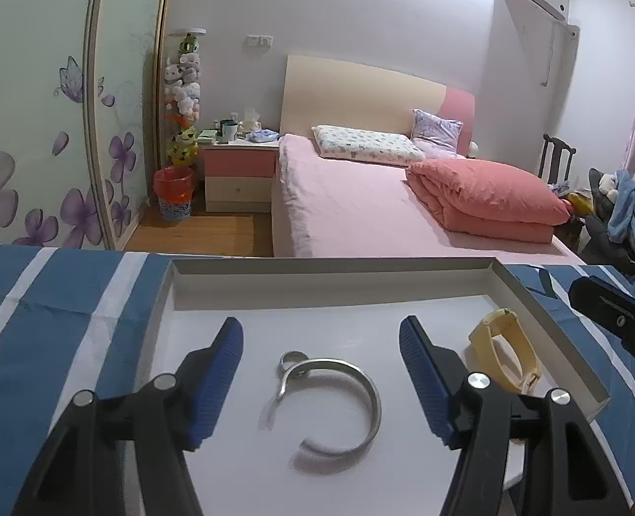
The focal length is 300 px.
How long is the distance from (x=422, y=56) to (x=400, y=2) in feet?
1.477

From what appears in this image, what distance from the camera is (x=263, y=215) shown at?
1.888 metres

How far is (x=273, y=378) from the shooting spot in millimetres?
186

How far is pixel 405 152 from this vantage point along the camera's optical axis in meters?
1.641

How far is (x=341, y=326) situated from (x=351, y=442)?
0.318 feet

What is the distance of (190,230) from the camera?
65.06 inches

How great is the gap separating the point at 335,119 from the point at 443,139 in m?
0.792

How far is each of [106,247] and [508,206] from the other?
6.091ft

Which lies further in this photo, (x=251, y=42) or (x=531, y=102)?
(x=531, y=102)

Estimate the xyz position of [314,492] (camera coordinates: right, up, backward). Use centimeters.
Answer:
(-0.2, -12.5, -12.5)

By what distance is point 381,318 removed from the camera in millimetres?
245

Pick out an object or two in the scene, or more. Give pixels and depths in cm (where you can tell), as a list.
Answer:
- silver cuff [363,411]: 17.2 cm
- striped desk [30,336]

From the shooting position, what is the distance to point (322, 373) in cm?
19.5

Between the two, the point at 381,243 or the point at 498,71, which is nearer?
the point at 381,243

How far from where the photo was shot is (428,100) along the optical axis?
73.24 inches

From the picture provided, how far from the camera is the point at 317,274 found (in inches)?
9.86

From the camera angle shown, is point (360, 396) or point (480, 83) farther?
point (480, 83)

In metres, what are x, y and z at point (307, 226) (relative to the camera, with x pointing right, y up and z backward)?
(-0.034, 0.102, -0.983)
